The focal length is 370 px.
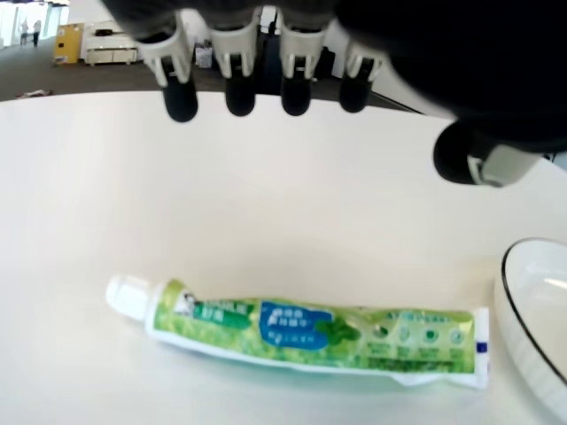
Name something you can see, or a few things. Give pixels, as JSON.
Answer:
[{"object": "tube", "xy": [310, 336]}]

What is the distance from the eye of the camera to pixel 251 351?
0.126m

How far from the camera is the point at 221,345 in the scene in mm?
126

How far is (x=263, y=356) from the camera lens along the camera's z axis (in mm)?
127

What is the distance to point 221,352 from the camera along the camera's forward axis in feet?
0.417

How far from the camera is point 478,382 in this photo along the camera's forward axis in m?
0.136
